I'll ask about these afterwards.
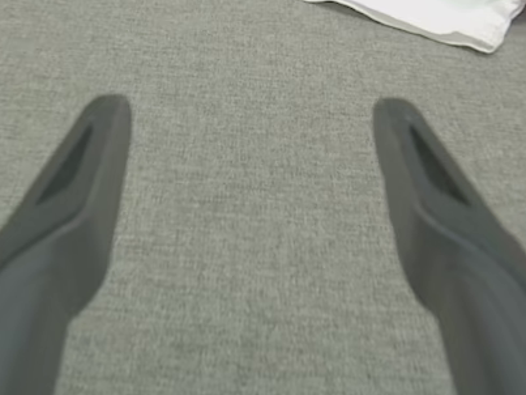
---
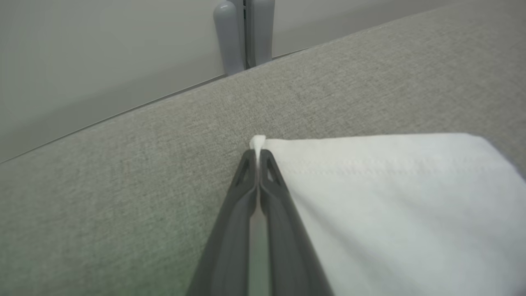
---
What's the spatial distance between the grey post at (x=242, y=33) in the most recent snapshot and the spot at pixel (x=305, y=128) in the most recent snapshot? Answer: 31.4 centimeters
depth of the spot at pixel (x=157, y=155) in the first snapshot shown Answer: 21.6 centimeters
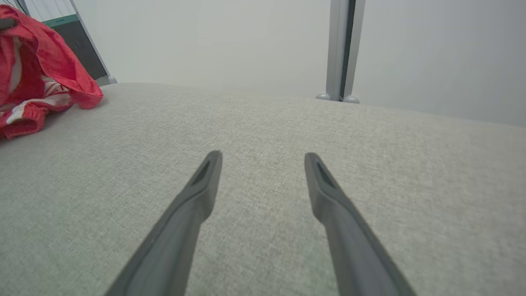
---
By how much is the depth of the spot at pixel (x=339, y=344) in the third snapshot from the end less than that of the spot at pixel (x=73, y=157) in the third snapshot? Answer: 3.9 centimeters
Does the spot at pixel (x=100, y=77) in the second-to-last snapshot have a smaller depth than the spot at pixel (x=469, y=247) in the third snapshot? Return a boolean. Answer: False
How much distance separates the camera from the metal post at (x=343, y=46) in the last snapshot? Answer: 47.7 centimeters
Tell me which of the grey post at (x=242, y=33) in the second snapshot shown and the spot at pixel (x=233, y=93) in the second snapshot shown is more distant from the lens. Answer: The grey post at (x=242, y=33) in the second snapshot shown
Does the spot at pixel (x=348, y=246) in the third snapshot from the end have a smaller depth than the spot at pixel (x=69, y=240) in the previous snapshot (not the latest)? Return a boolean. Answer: False
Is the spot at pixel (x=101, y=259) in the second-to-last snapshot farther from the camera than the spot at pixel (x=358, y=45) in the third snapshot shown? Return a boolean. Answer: False
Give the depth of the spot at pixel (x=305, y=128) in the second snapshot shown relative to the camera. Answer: 12.3 centimeters
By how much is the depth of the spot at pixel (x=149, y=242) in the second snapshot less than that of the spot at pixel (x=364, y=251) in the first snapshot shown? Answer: 10.4 centimeters
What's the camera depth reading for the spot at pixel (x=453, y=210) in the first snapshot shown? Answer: 8.4 centimeters
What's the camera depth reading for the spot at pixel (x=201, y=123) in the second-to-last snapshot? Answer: 12.4 centimeters
